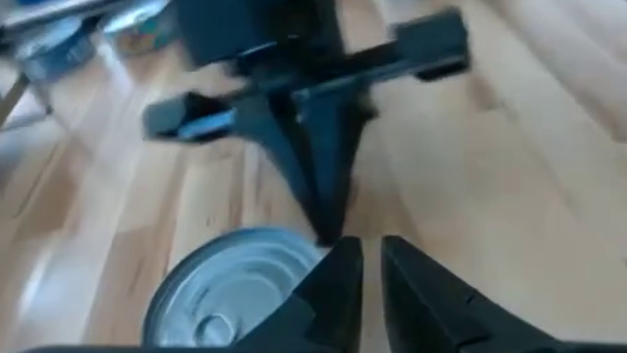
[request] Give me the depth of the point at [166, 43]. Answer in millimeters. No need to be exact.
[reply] I'd say 505 millimetres.
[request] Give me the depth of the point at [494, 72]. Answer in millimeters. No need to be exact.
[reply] I'd say 314 millimetres.
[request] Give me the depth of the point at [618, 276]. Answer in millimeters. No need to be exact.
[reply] I'd say 186 millimetres.
